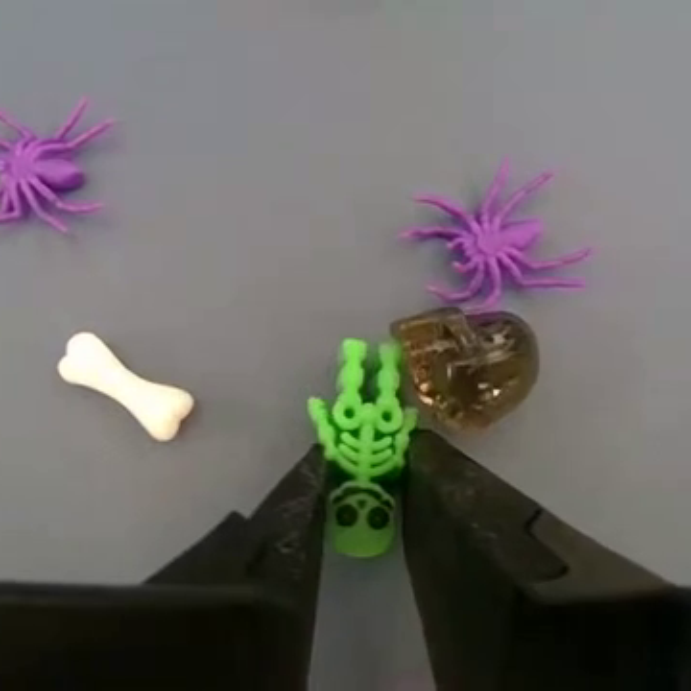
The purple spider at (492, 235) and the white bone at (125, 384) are 7 centimetres apart.
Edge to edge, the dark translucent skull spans 2 centimetres.
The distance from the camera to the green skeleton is 10 centimetres.
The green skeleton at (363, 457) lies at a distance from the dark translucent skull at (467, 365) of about 2 centimetres.
